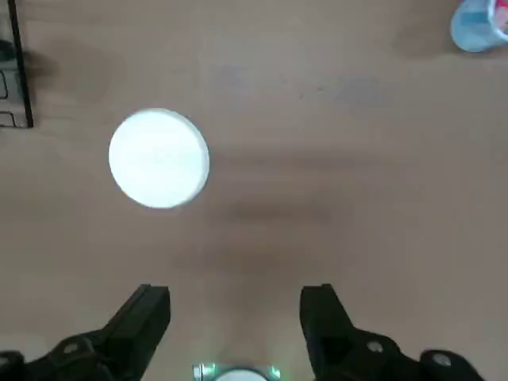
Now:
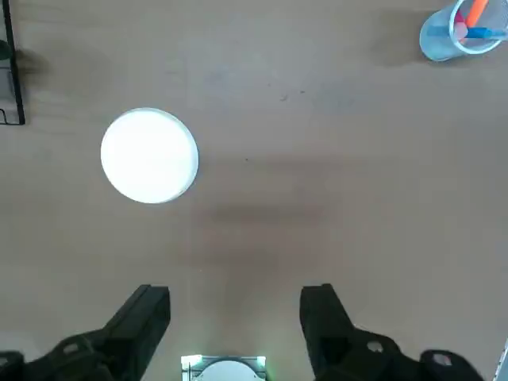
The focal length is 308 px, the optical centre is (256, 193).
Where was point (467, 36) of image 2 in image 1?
[507, 22]
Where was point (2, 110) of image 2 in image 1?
[11, 113]
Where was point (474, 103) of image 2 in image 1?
out of view
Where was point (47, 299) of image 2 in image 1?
[58, 303]
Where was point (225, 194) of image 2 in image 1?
[238, 199]
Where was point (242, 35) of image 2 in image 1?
[255, 29]
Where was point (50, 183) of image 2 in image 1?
[59, 187]
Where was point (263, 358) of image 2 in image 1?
[277, 367]
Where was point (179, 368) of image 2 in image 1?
[192, 377]
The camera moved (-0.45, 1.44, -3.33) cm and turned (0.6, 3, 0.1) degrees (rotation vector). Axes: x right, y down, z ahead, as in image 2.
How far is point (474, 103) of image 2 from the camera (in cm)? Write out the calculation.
Same point in image 1: out of view, so can't triangulate
Estimated depth: about 57.4 cm
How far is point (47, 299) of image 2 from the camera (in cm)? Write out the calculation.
Same point in image 1: (58, 303)
Lens distortion: small
With the camera's turn undone = (58, 303) rotated by (-0.6, -3, -0.1) degrees = (34, 311)
Disparity in x = 34 - 47 = -13 px
Pixels from centre = 34 - 256 = -222 px
Depth = (focal length * move right - pixels from centre * move ahead) / disparity = (308 * (-0.45) - (-222) * (-3.33)) / (-13) = (-138.6 - 739.26) / (-13) = -877.86 / (-13) = 67.5 cm
